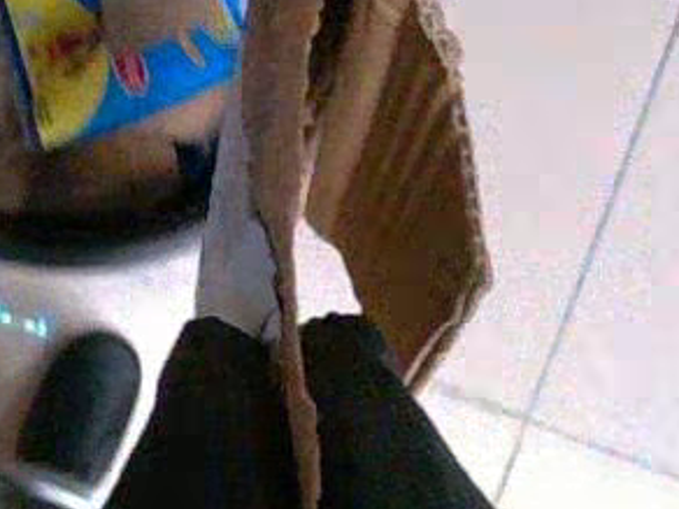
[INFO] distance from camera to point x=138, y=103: 18.5 inches.
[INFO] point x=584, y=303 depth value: 27.6 inches.
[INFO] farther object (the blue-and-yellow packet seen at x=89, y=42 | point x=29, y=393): Point x=29, y=393.
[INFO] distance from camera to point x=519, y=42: 26.9 inches.
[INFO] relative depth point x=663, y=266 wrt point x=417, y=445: 25.1 inches.
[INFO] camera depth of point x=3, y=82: 19.0 inches.
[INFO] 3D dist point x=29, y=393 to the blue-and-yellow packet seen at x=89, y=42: 10.6 inches.
